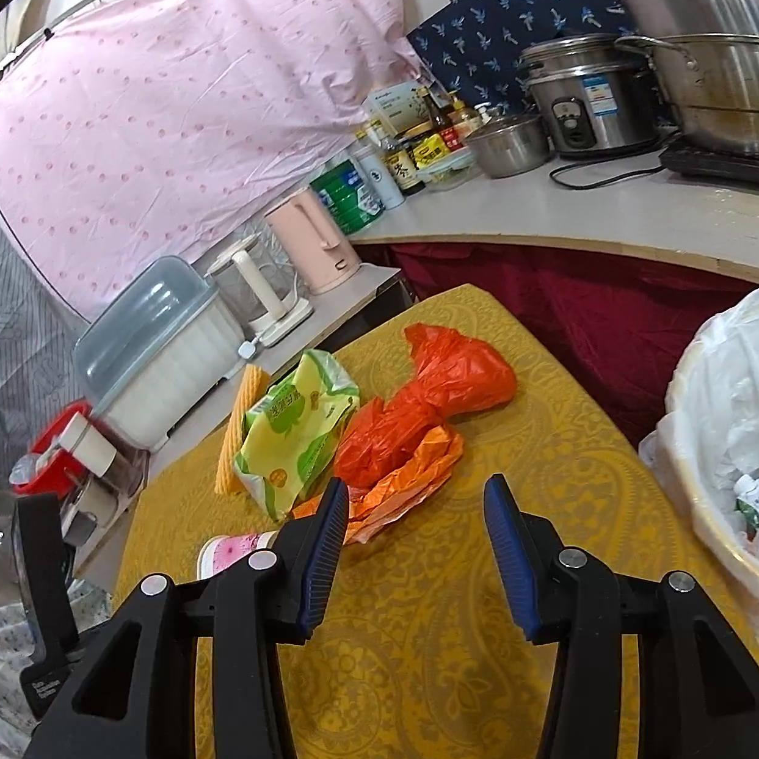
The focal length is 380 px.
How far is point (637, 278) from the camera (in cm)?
44.9
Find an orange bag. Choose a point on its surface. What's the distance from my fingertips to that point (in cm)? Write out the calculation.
Where the fingertips would meet: at (419, 498), depth: about 12.9 cm
Orange bag: at (462, 376), depth: about 26.9 cm
Forward = object depth - fingertip depth = 26.9 - 12.9 = 14.0 cm
Right of the fingertips: about 3.2 cm
Down from the fingertips: about -4.9 cm
Total distance = sqrt(forward^2 + right^2 + down^2) = sqrt(14.0^2 + 3.2^2 + (-4.9)^2) = 15.2 cm
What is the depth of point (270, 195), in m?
0.858
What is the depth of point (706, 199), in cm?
32.7
